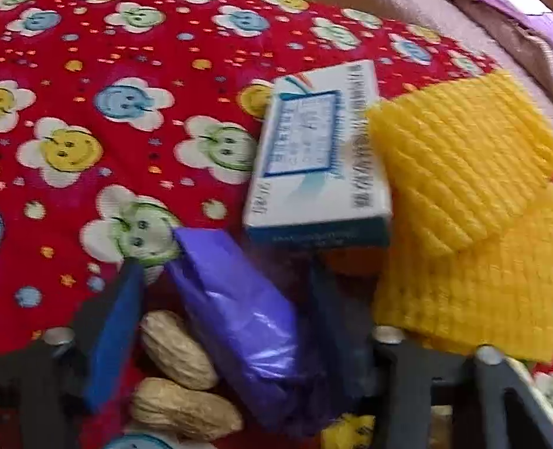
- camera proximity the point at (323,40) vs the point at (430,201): the point at (430,201)
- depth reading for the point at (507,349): 9.7 cm
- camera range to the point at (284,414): 9.2 cm
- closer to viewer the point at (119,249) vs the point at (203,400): the point at (203,400)
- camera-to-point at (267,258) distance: 12.9 cm
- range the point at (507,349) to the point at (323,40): 22.4 cm
